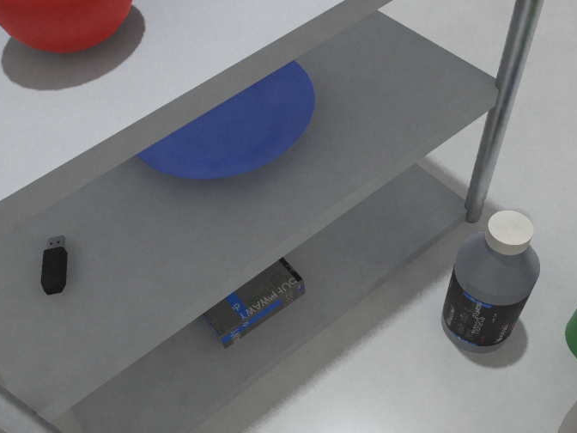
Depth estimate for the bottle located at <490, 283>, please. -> approx. 17.3 inches
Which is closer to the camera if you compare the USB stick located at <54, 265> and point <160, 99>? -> point <160, 99>
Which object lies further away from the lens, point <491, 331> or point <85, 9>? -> point <491, 331>
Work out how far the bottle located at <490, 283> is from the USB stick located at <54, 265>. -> approx. 12.4 inches
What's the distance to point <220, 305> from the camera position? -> approx. 20.7 inches
